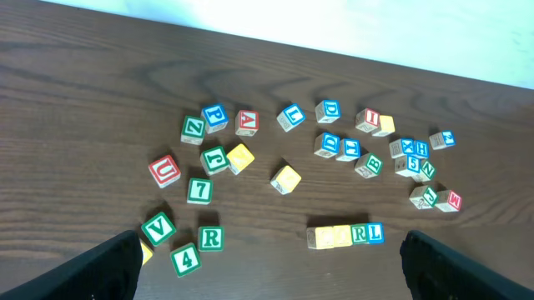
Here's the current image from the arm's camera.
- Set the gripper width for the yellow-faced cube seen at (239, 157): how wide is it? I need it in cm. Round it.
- 4 centimetres
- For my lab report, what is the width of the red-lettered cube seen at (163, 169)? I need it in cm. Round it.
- 3 centimetres
